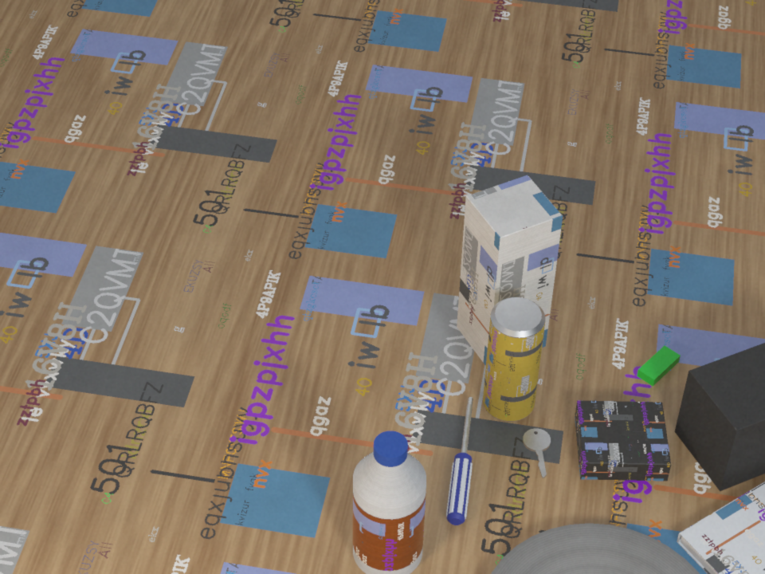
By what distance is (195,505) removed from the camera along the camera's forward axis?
1517 mm

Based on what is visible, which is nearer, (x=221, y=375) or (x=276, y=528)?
(x=276, y=528)

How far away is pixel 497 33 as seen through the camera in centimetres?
204.8

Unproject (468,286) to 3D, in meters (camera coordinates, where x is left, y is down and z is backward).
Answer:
(-0.089, 0.000, -1.617)

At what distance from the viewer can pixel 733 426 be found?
147.3 centimetres

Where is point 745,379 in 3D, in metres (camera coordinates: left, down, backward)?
(-0.349, 0.089, -1.513)

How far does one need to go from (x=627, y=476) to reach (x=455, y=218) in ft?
1.327

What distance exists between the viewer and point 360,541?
1.438m

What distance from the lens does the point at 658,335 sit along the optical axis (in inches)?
66.18

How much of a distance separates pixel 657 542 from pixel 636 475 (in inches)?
3.41

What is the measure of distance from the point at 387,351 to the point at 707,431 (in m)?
0.345

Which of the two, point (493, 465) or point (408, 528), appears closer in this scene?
point (408, 528)

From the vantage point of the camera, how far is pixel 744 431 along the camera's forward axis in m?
1.477

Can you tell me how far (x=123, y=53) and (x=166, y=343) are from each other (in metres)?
0.508

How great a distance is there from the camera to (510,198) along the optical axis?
154.6 centimetres

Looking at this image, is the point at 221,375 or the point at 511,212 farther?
the point at 221,375

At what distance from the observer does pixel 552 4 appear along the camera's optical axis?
2095 mm
